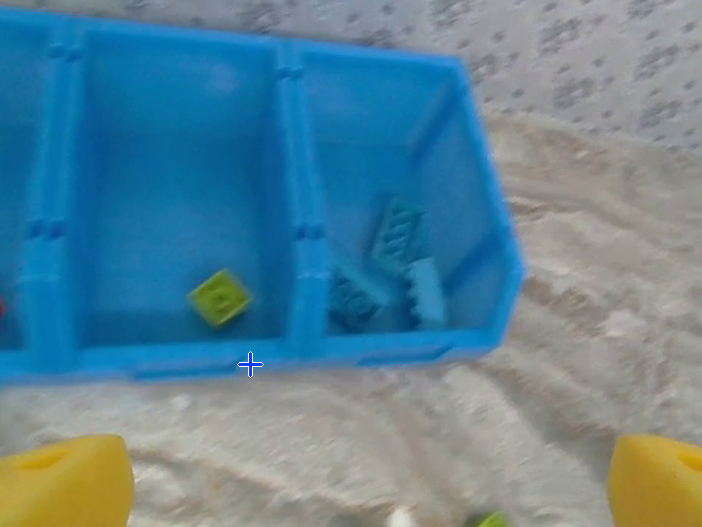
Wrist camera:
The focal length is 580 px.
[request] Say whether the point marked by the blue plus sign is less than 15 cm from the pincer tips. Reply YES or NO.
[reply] NO
